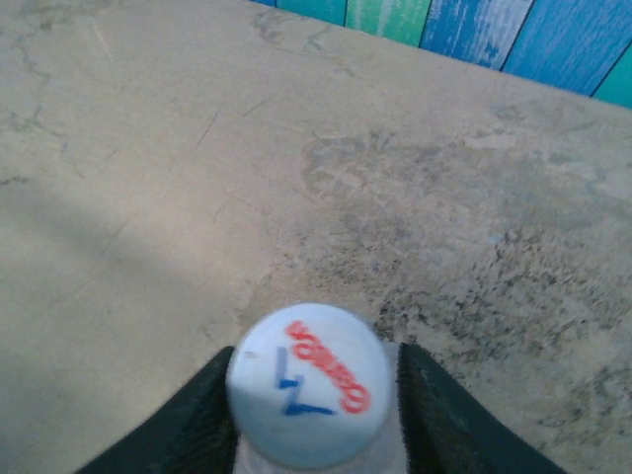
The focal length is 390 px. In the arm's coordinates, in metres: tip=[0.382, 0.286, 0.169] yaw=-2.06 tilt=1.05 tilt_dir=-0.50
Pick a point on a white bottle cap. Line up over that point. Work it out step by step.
White bottle cap: pixel (307, 386)
Where the gripper would land: (322, 366)
Gap right in the picture ~ -0.003 m
Gap up in the picture ~ -0.007 m
Picture right, in the arm's axes = (cos(yaw), sin(yaw)) = (cos(-2.06), sin(-2.06)) = (-0.470, -0.883)
Picture up, in the arm's axes = (-sin(yaw), cos(yaw)) = (0.883, -0.470)
Move = gap right * picture right + gap up * picture up = -0.003 * (-0.470, -0.883) + (-0.007) * (0.883, -0.470) = (-0.005, 0.006) m
Target = tip + move = (0.382, 0.286) + (-0.005, 0.006) = (0.377, 0.292) m
Distance to move = sqrt((-0.005)**2 + 0.006**2) = 0.008 m
Lined up to begin with (within 0.02 m)? 0.008 < 0.02, so yes
